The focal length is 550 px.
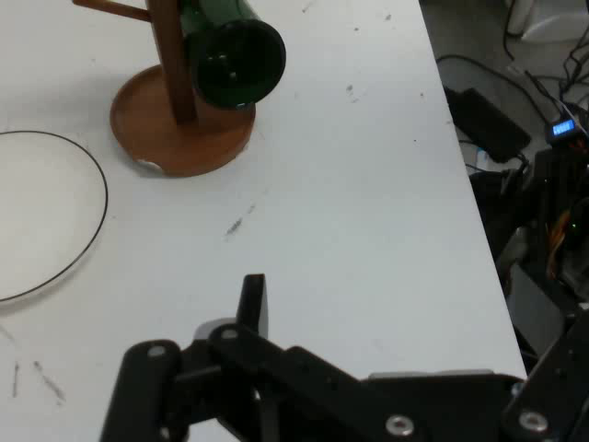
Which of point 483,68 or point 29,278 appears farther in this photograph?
point 483,68

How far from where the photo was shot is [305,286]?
496 mm

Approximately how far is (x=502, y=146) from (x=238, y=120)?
2.812 ft

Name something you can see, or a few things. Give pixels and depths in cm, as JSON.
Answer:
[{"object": "green mug", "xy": [230, 51], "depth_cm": 54.7}, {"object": "plate", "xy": [36, 222], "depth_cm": 51.2}]

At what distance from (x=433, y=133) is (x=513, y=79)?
0.91 metres

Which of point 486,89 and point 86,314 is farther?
point 486,89

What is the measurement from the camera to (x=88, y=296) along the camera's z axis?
48.0cm

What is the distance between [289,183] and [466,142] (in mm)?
848

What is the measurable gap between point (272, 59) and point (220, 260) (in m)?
0.19

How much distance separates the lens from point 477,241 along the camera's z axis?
1.744 feet

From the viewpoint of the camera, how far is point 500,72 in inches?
54.94

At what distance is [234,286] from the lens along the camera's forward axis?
0.49m

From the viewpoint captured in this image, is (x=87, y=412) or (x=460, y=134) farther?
(x=460, y=134)

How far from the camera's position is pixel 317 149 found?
0.58 meters

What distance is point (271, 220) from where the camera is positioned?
20.87 inches

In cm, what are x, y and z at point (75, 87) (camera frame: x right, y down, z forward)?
(-23.6, -14.4, 60.5)

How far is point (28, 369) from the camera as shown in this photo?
0.45 metres

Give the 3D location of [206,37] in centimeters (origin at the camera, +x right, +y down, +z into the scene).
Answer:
(-7.4, -15.3, 46.9)
